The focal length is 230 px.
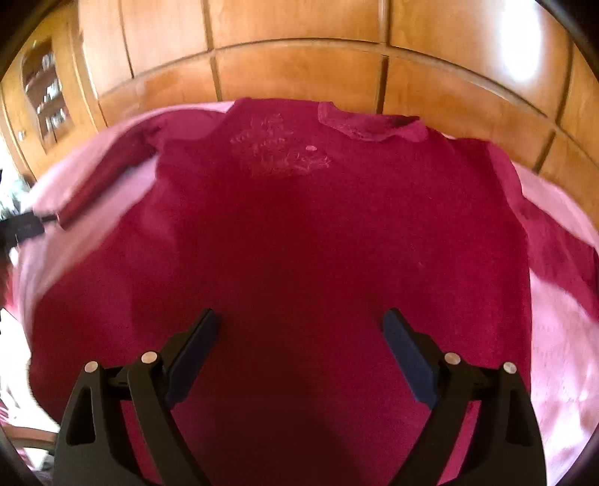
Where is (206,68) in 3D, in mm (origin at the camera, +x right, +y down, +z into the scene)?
(-230, -442, 411)

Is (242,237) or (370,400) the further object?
(242,237)

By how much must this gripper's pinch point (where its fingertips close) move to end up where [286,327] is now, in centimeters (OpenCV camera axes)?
(-0.8, 1.1, 0.1)

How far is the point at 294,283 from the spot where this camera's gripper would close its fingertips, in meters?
0.02

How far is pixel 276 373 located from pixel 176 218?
6.27 inches

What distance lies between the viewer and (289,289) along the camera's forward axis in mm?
145

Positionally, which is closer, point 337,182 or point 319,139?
point 337,182

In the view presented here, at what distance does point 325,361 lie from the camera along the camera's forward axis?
117 millimetres

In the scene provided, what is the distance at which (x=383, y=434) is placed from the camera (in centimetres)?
8.7

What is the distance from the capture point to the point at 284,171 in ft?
0.71

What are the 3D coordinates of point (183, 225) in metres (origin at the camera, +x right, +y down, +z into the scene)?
(-0.102, -0.018, 0.185)

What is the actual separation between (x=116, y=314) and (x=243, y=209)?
0.14 m

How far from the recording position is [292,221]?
0.585 feet

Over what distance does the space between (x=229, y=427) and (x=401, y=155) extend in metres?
0.29

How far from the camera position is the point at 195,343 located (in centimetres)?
8.7

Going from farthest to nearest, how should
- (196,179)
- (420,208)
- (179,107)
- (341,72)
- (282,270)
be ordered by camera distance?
(179,107) → (341,72) → (196,179) → (420,208) → (282,270)

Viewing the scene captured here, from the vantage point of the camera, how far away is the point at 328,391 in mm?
106

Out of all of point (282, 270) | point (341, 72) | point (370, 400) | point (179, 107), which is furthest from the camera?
point (179, 107)

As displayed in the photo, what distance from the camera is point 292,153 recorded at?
0.770ft

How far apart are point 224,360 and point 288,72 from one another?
0.50m

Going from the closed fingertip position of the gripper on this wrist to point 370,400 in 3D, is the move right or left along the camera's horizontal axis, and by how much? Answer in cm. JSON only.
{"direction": "right", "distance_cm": 3.8}

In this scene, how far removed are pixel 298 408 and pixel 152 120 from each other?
433 mm

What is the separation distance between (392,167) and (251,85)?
415 millimetres

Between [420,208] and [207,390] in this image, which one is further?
[420,208]

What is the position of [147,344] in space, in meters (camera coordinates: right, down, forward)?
(-0.104, 0.068, 0.123)

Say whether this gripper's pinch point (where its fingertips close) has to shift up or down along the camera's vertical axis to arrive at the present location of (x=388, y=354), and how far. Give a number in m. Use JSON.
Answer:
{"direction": "down", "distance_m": 0.026}

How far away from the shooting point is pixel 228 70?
1.330 ft
